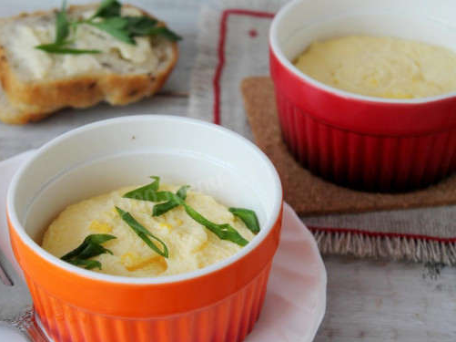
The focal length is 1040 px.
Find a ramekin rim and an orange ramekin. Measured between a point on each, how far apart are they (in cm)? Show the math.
Ramekin rim: at (145, 281), depth ≈ 33.4 cm
Orange ramekin: at (163, 301), depth ≈ 33.8 cm
Difference across the image ≈ 0.9 cm
Depth difference = 33.8 − 33.4 = 0.4 cm
Total distance = √(difference across the image² + depth difference²) = √(0.9² + 0.4²) = 1.0 cm
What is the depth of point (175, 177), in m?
0.412
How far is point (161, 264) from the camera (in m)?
0.366
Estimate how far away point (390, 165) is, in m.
0.466
